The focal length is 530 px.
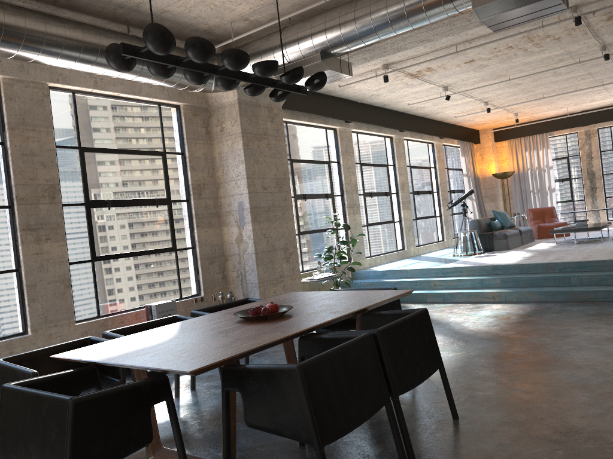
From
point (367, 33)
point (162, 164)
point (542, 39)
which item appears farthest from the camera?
point (542, 39)

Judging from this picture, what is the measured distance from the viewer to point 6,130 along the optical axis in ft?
17.0

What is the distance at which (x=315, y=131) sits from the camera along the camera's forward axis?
946 centimetres

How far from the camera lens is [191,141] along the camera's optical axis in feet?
23.1

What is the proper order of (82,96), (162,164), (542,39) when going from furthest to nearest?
(542,39), (162,164), (82,96)

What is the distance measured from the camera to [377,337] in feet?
9.97

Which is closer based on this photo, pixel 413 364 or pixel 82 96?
pixel 413 364

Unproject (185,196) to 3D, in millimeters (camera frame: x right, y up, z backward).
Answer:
(-1584, 429, -6973)

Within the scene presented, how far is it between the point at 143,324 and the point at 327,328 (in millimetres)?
1606

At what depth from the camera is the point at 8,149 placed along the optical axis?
5.20m

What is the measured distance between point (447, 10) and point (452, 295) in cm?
441

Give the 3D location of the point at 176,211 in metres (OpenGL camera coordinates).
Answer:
(-1.67, 0.23, -6.83)

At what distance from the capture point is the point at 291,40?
18.9 ft

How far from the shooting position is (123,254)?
6.15 metres

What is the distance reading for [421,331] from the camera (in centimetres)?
344

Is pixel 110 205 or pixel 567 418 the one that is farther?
pixel 110 205

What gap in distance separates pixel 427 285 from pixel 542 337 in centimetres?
327

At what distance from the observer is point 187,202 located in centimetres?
699

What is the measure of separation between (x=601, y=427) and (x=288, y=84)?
3.12 m

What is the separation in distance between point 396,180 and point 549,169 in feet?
19.0

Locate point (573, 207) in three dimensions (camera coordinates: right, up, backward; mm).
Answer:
(7451, 610, -14831)

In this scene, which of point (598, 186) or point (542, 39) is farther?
point (598, 186)

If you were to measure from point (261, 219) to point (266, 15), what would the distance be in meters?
2.56
